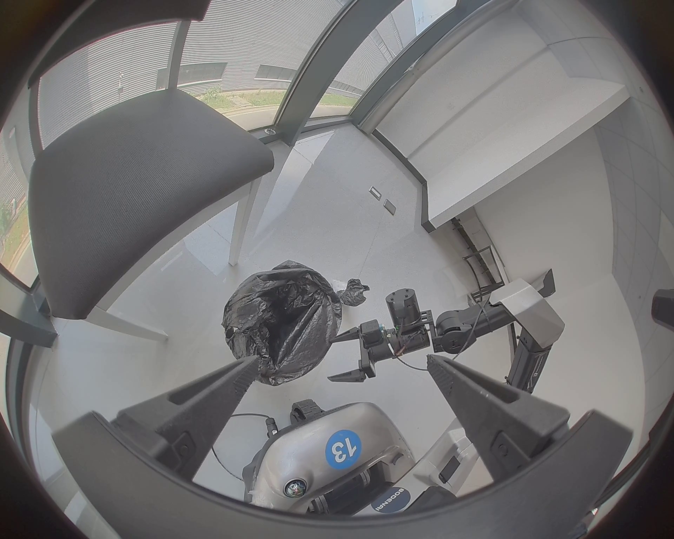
Give me the depth of pixel (320, 333). Report lengths in cm. 42.0 centimetres
camera to pixel (316, 113) distance pls
Report lengths in cm. 124.6 centimetres
Find which of pixel (391, 221) and pixel (257, 390) lies farther from the camera. Pixel (391, 221)
Is pixel (257, 127) set back farther from the camera than pixel (183, 365)? Yes
